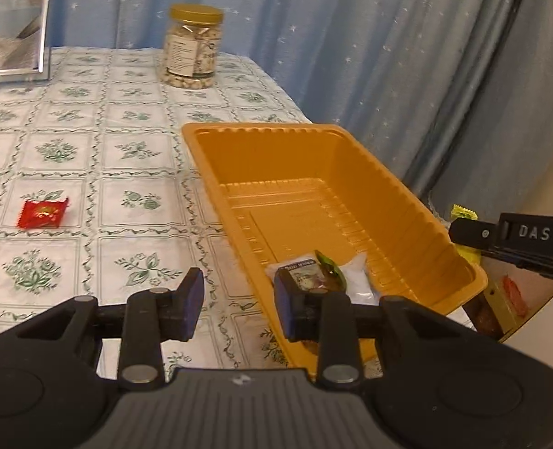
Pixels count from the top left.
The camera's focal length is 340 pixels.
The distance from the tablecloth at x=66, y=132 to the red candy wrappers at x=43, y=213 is 16.4 centimetres.
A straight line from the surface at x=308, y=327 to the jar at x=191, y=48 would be 52.9 centimetres long.
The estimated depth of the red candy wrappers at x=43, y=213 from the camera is 25.1 centimetres.
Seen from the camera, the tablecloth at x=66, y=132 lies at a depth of 36.1 centimetres.
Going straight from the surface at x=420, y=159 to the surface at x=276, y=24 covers 81.8 centimetres.
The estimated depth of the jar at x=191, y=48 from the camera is 49.8 centimetres.
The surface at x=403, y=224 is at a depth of 34.7 centimetres.
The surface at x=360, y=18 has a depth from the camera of 80.5 centimetres.
